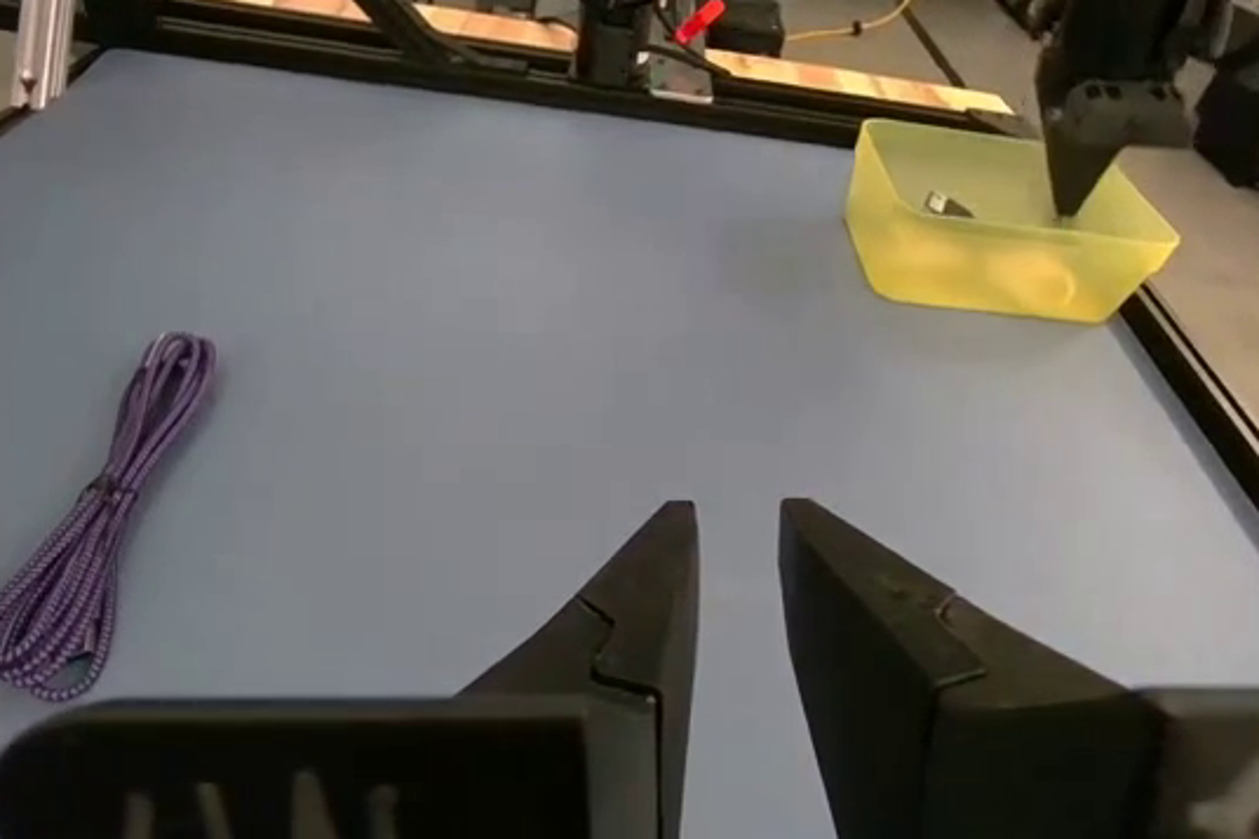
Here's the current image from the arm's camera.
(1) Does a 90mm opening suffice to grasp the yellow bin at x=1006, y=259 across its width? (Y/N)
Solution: N
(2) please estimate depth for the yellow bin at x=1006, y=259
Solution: It's 0.453m away.
